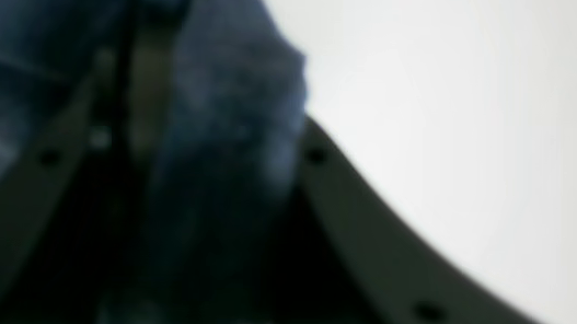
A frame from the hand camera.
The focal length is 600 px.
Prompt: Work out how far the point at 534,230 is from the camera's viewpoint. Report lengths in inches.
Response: 19.8

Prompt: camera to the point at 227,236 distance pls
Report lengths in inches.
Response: 3.5

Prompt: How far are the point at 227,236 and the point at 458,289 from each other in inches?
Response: 1.3

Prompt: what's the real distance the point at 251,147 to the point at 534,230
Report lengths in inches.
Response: 18.1

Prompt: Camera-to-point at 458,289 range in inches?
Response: 2.7

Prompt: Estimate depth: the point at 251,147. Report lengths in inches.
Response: 3.4

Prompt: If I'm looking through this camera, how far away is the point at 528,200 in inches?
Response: 19.8

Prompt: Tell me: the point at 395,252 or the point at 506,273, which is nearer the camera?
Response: point at 395,252

